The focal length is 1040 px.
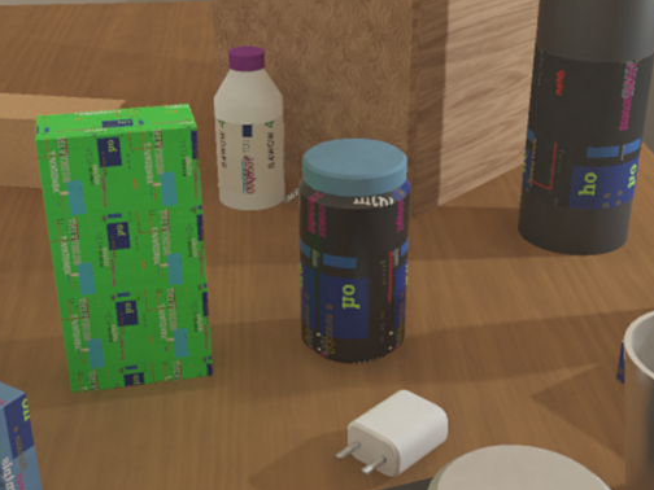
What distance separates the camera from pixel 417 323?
2.384 ft

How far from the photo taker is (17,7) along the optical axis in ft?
5.05

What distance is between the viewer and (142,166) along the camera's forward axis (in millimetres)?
595

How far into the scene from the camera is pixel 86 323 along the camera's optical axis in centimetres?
63.1

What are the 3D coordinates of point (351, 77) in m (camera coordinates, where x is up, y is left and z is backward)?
(0.139, -0.020, -0.866)

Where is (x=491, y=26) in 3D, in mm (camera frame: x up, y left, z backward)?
(183, -137, -880)

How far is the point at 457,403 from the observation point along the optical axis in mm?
640

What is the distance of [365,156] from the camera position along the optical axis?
64.7 cm

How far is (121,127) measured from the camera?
590 mm

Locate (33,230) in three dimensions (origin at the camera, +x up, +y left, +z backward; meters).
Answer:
(0.012, 0.243, -0.863)

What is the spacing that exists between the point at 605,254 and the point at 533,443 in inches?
10.27

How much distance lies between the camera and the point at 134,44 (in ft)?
4.46

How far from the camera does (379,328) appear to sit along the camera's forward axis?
2.187 feet
